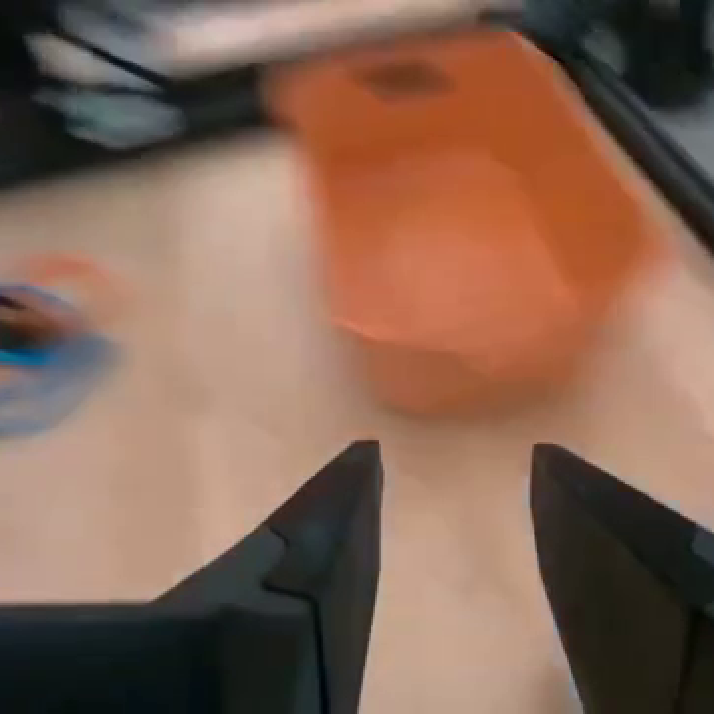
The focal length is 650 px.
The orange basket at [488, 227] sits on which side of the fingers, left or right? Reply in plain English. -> The orange basket at [488, 227] lies to the gripper's right.
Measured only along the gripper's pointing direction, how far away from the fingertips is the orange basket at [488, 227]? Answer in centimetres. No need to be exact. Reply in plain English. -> Along the gripper's pointing direction, the orange basket at [488, 227] lies ahead of the fingertips by 30cm.
